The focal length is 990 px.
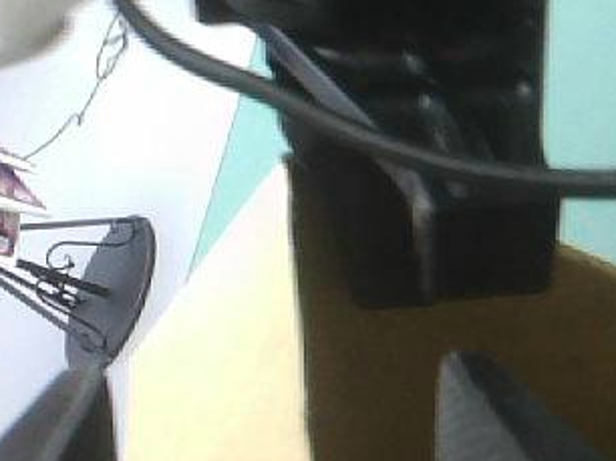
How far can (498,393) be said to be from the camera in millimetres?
106

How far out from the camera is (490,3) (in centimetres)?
18.4

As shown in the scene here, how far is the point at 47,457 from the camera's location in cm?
9.4

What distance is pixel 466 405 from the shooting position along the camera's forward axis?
0.10 m

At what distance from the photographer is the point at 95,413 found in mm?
107

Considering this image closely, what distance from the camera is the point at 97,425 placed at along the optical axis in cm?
10.8
